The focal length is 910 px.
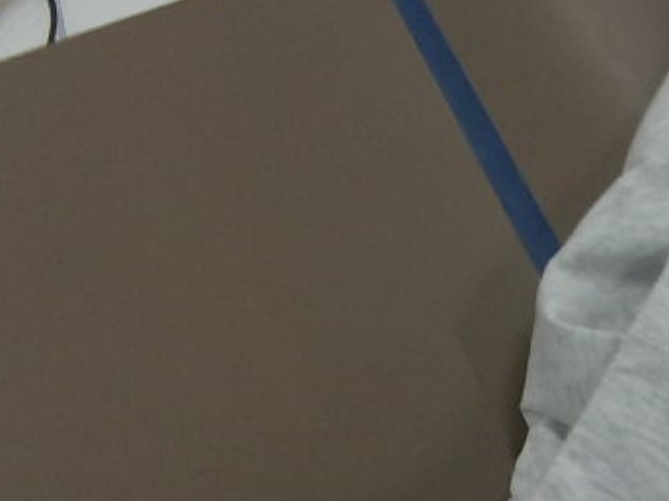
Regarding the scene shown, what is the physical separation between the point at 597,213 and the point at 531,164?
0.036 metres

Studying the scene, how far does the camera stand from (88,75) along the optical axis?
34.0 cm

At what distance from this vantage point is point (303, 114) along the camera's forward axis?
0.314 metres

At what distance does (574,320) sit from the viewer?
0.245 m

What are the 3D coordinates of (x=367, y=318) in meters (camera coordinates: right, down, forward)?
(0.010, 0.020, 0.271)

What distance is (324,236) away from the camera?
0.944ft

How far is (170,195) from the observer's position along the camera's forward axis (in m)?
0.306

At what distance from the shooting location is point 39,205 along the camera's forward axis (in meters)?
0.312

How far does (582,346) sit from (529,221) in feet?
0.176

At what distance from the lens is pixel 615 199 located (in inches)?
10.20

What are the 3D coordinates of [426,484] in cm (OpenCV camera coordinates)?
(2.5, 6.3, 24.3)

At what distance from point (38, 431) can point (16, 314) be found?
4.1 centimetres

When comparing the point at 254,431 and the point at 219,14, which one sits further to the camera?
the point at 219,14

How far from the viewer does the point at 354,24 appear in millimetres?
332

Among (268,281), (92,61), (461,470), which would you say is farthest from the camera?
(92,61)

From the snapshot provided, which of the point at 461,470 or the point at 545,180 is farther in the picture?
the point at 545,180

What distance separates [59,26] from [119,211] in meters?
0.244

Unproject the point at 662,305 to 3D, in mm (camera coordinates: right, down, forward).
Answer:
(85, 14, 232)

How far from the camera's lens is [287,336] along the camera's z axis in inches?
10.71

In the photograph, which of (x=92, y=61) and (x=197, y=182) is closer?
(x=197, y=182)

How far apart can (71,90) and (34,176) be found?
0.038m

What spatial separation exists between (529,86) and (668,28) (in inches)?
2.12

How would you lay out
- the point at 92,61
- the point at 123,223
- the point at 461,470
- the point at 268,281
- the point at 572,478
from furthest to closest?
the point at 92,61 → the point at 123,223 → the point at 268,281 → the point at 461,470 → the point at 572,478
